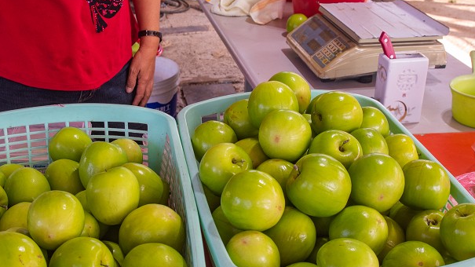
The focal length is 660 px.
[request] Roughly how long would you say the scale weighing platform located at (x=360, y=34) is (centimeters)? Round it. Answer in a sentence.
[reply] Judging from the image, the scale weighing platform located at (x=360, y=34) is about 39cm long.
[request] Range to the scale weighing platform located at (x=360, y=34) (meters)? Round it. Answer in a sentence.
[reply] The scale weighing platform located at (x=360, y=34) is at a depth of 1.56m.
